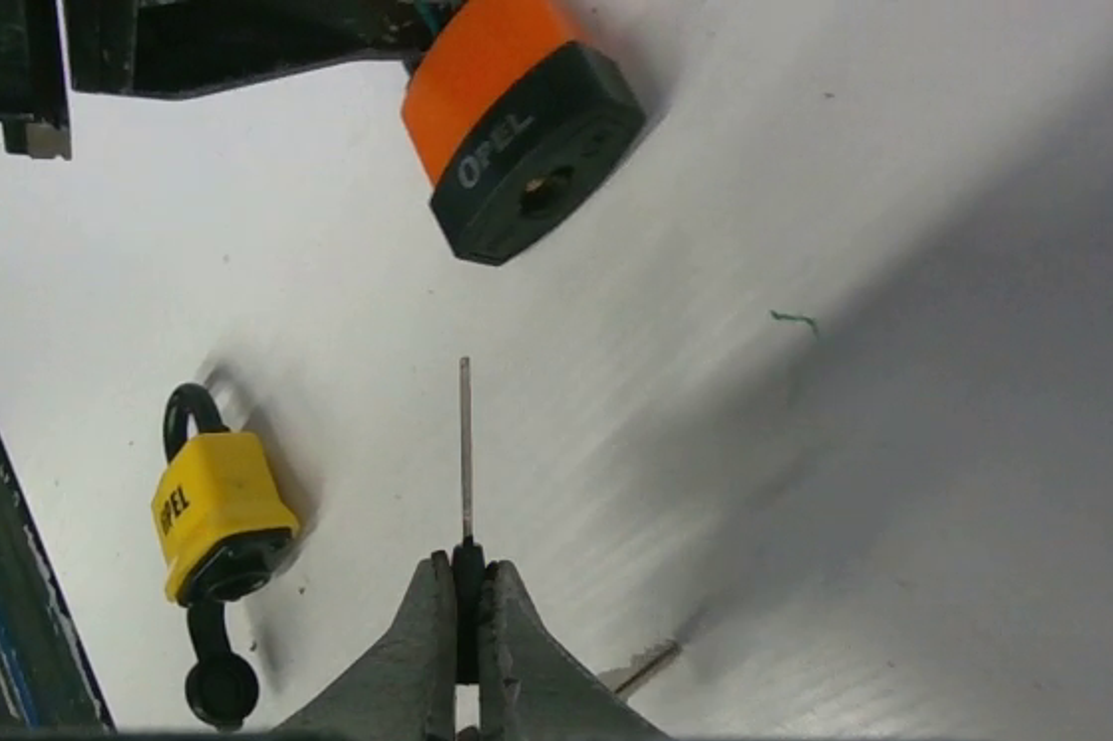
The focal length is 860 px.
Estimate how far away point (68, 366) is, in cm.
34.2
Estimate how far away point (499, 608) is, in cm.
11.6
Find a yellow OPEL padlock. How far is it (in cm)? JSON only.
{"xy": [223, 517], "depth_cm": 23.5}
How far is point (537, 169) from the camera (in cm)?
16.6
